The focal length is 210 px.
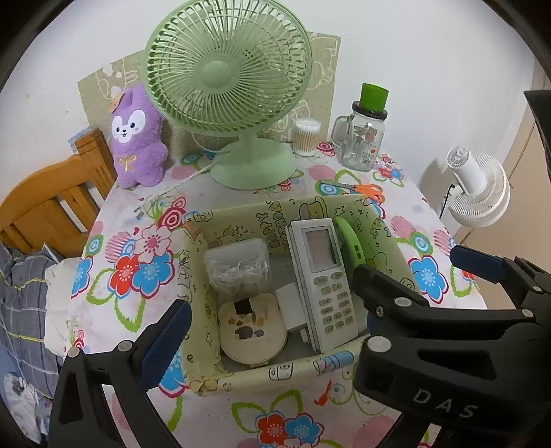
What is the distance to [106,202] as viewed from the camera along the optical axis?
1.158ft

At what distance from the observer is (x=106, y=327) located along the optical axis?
0.671 ft

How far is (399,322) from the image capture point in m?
0.07

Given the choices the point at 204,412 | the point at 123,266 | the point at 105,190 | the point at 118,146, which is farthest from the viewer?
the point at 105,190

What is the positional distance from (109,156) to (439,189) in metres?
1.21

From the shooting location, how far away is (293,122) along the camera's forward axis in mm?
448

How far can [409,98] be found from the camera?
402 millimetres

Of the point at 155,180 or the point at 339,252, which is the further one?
the point at 155,180

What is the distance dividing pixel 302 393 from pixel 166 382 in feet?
0.50

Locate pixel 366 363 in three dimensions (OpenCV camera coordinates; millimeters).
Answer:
(27, 37, 52)

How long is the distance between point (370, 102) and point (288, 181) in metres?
0.22

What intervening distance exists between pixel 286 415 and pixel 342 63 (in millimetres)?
620

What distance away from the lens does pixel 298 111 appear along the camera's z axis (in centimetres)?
42.7

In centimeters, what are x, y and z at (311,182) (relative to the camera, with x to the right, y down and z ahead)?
(6.2, -10.9, 38.2)

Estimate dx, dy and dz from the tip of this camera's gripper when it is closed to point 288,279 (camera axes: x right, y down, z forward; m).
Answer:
(0.013, 0.012, 0.126)

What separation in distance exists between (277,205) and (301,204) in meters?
0.03

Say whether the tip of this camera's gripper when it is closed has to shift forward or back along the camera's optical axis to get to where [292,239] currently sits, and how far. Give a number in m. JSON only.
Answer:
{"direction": "forward", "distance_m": 0.063}

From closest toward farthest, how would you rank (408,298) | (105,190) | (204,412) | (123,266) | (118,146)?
(408,298)
(204,412)
(123,266)
(118,146)
(105,190)

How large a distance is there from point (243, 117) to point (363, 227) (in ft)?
0.66

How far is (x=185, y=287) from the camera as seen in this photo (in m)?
0.15

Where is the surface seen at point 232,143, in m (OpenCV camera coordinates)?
(-0.097, -0.211, 0.417)

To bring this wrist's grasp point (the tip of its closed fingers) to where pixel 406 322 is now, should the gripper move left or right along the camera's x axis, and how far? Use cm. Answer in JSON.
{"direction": "right", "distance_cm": 4.7}

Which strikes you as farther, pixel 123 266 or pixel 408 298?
pixel 123 266

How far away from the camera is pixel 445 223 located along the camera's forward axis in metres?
0.98

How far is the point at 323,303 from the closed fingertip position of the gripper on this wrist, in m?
0.06

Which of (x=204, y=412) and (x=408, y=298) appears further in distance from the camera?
(x=204, y=412)

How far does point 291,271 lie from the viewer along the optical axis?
262mm
